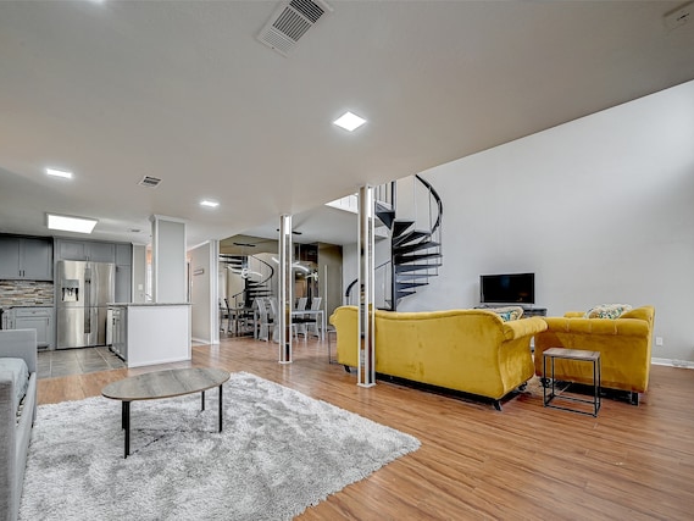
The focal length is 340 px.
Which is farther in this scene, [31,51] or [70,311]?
[70,311]

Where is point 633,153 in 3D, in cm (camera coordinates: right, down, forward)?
(432, -161, 504)

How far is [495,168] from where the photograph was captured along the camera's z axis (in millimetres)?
6674

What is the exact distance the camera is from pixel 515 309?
137 inches

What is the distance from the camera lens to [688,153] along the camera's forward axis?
4.60 meters

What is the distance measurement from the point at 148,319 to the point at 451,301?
5.47 m

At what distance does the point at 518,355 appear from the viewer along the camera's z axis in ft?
10.7

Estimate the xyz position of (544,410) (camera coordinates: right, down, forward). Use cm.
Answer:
(174, 132, 296)

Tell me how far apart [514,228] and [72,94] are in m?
6.35

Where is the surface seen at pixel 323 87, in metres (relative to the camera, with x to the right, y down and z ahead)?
(-0.14, -1.07, 2.14)

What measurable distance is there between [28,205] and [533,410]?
265 inches

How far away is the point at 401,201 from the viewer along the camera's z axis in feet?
27.2

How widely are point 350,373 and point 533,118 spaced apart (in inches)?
136

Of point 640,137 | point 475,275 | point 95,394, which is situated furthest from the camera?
point 475,275

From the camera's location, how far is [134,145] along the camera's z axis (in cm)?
305

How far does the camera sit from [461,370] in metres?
3.15

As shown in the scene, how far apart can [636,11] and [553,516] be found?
2.33 m

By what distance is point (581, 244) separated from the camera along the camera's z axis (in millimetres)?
5470

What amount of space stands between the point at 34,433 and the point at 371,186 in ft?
12.1

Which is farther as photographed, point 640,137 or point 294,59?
point 640,137

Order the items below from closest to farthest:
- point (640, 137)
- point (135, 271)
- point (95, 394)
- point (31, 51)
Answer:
1. point (31, 51)
2. point (95, 394)
3. point (640, 137)
4. point (135, 271)

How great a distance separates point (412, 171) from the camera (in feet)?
12.1

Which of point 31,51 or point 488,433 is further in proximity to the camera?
point 488,433
